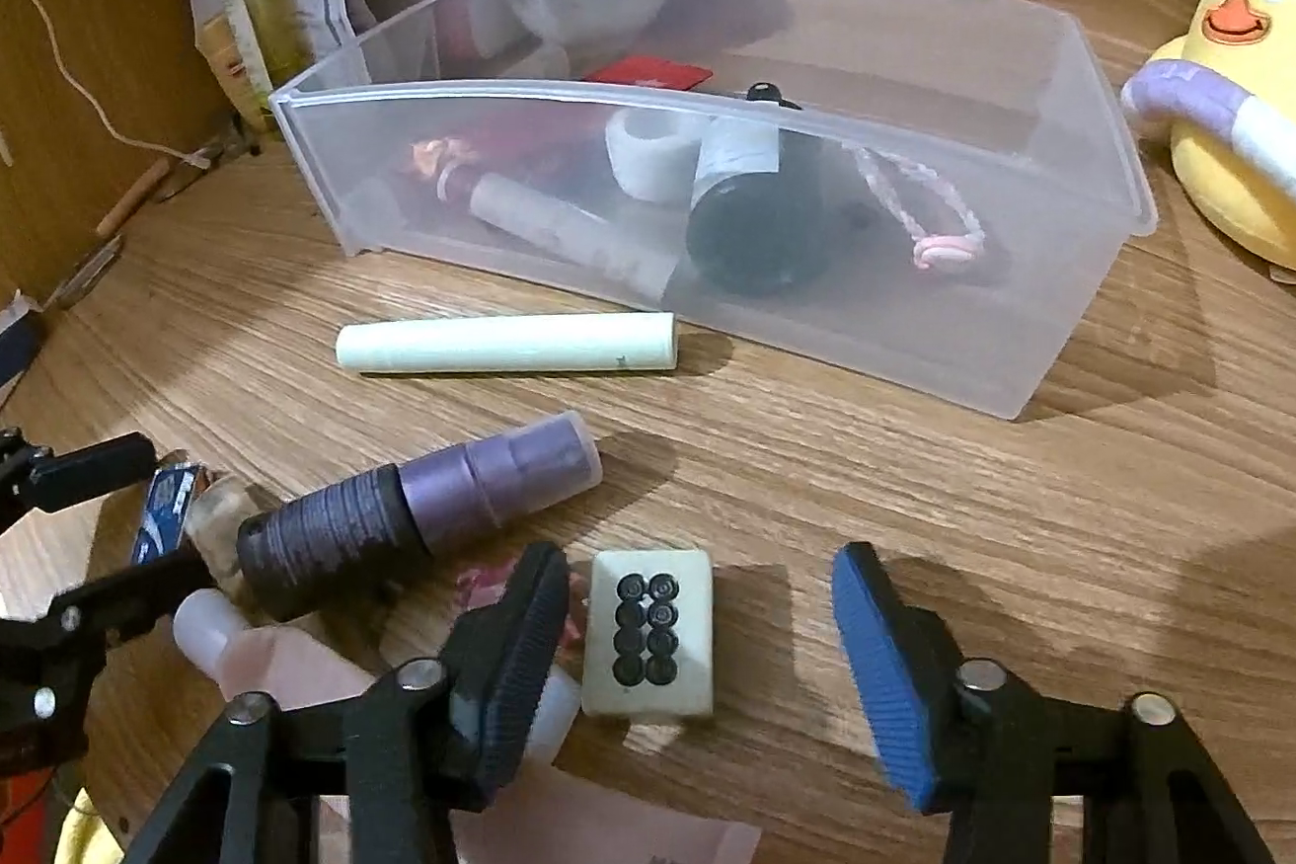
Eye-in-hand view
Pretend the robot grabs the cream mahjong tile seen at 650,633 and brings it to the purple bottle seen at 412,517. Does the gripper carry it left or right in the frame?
left
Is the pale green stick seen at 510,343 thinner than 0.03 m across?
yes
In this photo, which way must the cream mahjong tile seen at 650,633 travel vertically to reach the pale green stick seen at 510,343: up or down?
up
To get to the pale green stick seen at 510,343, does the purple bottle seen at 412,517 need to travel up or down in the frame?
up
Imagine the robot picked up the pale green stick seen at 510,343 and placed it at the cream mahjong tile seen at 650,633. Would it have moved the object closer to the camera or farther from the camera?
closer
